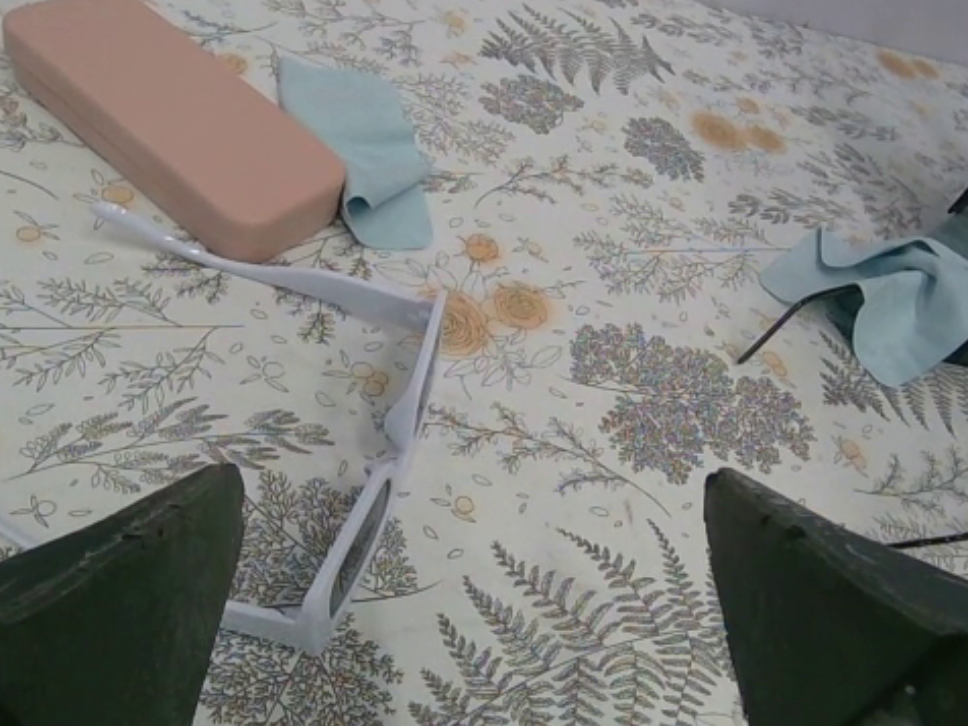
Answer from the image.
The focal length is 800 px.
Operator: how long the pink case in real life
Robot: 6.6 in
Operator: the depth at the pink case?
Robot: 13.6 in
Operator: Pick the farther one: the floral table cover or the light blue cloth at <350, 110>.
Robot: The light blue cloth
